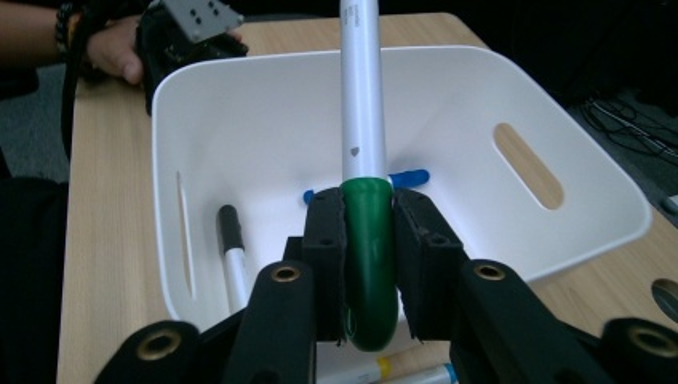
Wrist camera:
the green marker near [363, 136] depth value (cm) ... 11
the point at [290, 93] observed depth (cm) ... 25
estimated depth of the point at [98, 359] (cm) ... 24
